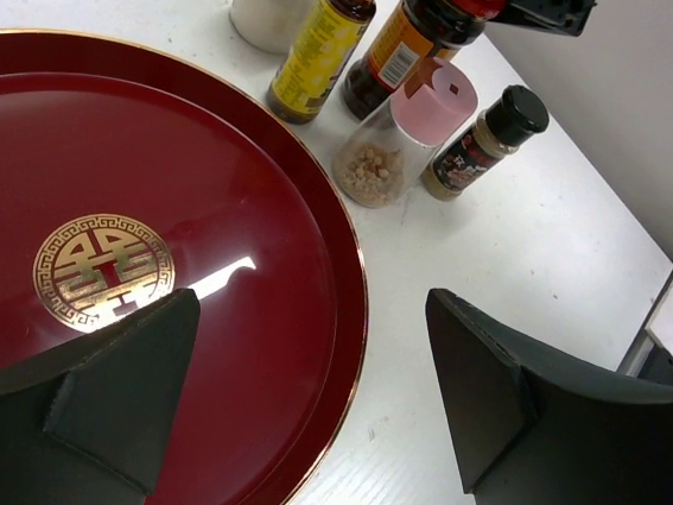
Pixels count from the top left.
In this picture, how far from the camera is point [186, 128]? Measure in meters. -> 0.313 meters
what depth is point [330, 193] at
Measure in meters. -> 0.318 meters
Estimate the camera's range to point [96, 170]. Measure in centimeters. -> 27.1 centimeters
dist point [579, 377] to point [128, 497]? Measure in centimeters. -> 9.4 centimeters
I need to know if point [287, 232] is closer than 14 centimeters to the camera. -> nope
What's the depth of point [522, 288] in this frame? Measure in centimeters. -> 40.7 centimeters
